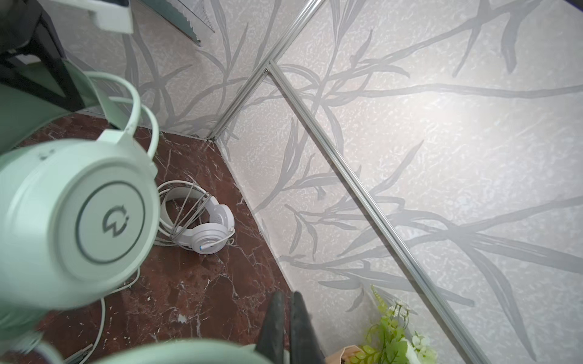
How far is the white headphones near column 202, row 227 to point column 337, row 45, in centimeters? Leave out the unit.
67.6
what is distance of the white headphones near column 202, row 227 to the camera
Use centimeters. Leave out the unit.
49.9
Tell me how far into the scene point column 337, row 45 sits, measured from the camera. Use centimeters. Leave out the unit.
68.3
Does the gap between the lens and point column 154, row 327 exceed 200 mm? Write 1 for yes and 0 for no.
1
